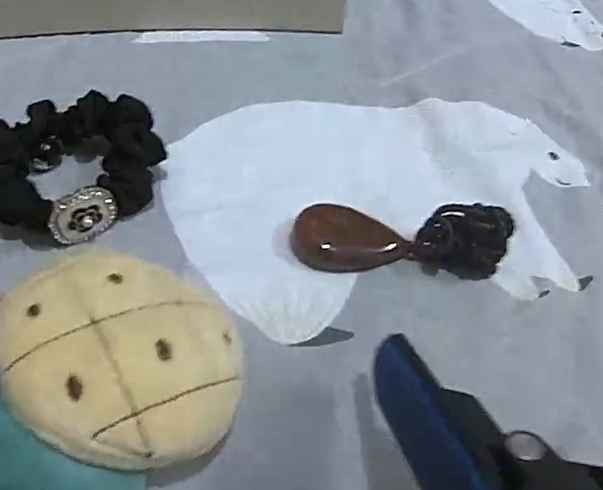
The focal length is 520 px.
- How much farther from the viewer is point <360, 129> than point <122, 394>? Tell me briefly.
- Something like 0.118 meters.
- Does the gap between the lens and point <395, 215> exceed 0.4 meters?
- nope
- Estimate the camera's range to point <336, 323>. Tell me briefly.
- 0.154 meters from the camera.
